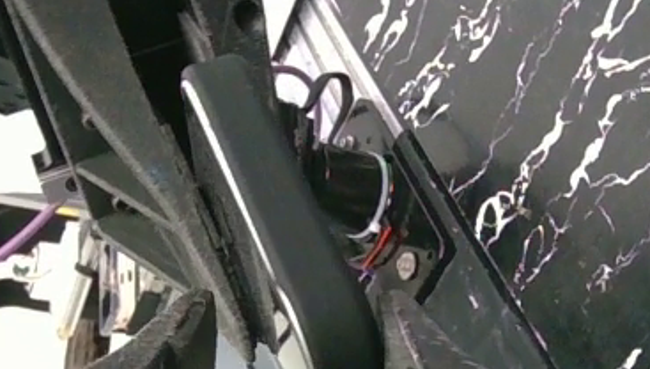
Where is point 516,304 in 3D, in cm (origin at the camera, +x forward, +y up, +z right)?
(42.5, -6.7, 10.7)

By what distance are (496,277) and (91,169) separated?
285 mm

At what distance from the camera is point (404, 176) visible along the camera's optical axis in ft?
1.811

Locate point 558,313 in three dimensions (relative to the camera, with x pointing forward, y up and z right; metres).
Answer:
(0.390, -0.066, 0.120)

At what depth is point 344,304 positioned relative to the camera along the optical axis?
140mm

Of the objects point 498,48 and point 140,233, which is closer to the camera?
point 140,233

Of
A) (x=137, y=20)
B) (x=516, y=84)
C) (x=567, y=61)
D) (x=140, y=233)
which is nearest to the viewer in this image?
(x=137, y=20)

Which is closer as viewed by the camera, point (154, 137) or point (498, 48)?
point (154, 137)

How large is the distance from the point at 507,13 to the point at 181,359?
416 mm

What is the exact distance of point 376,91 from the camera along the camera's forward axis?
0.624 meters

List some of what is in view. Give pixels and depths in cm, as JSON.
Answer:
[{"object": "case", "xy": [333, 313], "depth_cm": 13.9}]

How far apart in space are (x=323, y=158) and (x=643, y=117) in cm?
22.7

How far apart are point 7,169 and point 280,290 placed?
408mm

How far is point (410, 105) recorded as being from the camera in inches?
22.51

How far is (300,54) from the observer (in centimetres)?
79.3

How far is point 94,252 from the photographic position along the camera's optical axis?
4.459 feet

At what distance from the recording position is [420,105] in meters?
0.558

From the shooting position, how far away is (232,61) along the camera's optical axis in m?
0.149
